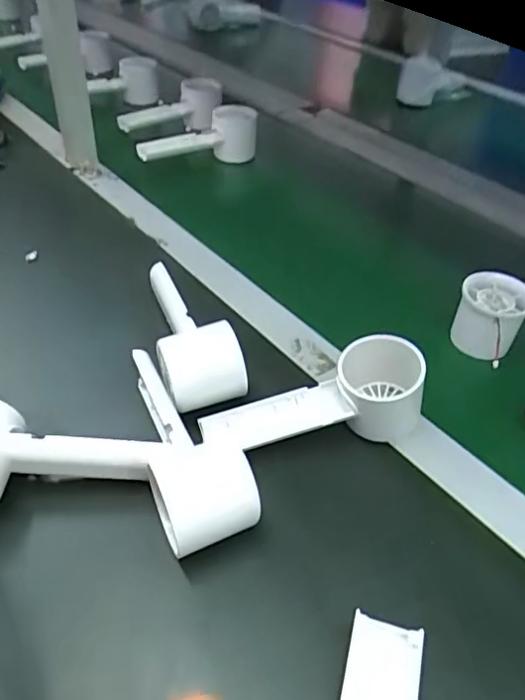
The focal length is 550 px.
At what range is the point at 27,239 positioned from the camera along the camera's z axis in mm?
567

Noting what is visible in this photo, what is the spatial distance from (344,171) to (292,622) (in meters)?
0.650

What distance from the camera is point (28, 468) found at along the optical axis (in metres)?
0.346

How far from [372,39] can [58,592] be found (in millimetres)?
1115

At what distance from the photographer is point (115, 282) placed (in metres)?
0.532

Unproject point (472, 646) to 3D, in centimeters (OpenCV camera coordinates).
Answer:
(11.2, 15.8, 29.5)

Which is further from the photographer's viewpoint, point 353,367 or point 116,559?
point 353,367

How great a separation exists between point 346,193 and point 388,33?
18.74 inches

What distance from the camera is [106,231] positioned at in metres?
0.575

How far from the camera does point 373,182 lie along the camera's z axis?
0.834 metres

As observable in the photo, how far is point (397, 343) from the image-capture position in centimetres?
38.8

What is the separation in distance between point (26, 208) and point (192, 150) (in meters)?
0.211

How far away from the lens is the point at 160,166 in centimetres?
69.3

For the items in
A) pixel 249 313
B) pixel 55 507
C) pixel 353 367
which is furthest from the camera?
pixel 249 313

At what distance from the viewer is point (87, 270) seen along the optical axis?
1.792 feet

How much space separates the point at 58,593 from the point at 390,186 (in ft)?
2.367

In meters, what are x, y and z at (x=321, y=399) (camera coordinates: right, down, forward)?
(0.041, 0.034, 0.388)

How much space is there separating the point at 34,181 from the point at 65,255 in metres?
0.156

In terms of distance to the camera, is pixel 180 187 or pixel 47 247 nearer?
pixel 47 247

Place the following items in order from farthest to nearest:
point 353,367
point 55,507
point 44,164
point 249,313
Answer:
point 44,164 → point 249,313 → point 353,367 → point 55,507

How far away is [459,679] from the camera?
11.26 inches

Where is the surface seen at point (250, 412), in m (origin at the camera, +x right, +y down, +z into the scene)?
(-0.009, 0.044, 0.390)

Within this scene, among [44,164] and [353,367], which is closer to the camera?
[353,367]
